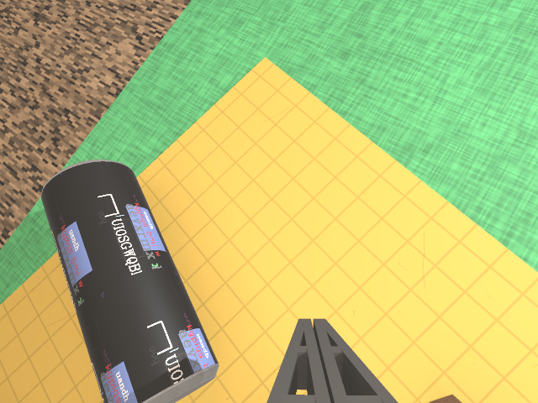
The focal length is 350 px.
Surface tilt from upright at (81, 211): 78°
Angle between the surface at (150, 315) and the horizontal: 39°
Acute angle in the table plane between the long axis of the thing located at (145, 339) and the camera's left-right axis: 60°
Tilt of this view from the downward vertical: 22°
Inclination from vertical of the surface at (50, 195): 71°
